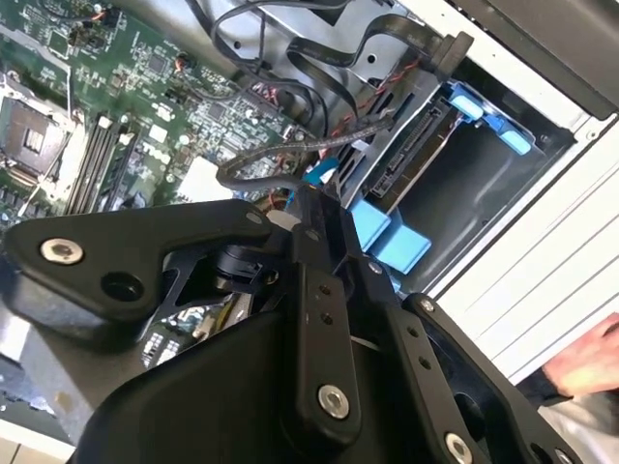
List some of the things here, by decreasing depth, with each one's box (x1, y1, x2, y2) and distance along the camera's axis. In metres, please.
green circuit board: [0, 0, 301, 206]; 0.317 m
black cable: [192, 13, 266, 102]; 0.313 m
black cable: [185, 0, 329, 136]; 0.308 m
black cable: [216, 116, 394, 191]; 0.190 m

